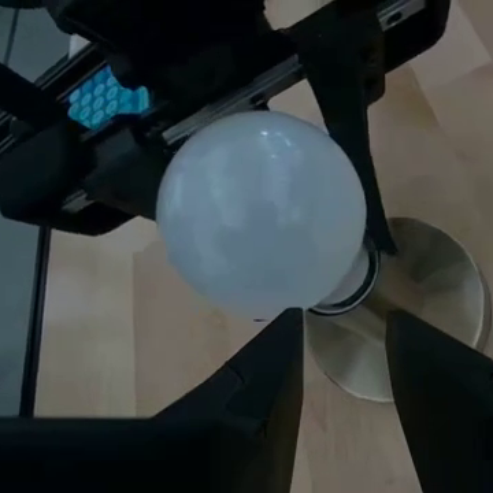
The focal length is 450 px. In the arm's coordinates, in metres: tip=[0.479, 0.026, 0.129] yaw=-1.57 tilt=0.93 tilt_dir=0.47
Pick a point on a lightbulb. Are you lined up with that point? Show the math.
Lightbulb: pixel (262, 211)
Where the gripper would land if lowered vertically: (462, 389)
Offset right in the picture ≈ -0.012 m
Offset up in the picture ≈ 0.026 m
Picture right, in the arm's axes = (cos(yaw), sin(yaw)) = (cos(-1.57), sin(-1.57)) = (0.001, -1.000)
Picture up, in the arm's axes = (-sin(yaw), cos(yaw)) = (1.000, 0.001)
Move = offset right × picture right + offset up × picture up = -0.012 × (0.001, -1.000) + 0.026 × (1.000, 0.001) = (0.026, 0.012) m
Goal = tip + move = (0.479, 0.026) + (0.026, 0.012) = (0.505, 0.038) m
Distance to move = √(0.026² + 0.012²) = 0.029 m
Lined up (within 0.02 m)? 0.029 ≥ 0.02, so no
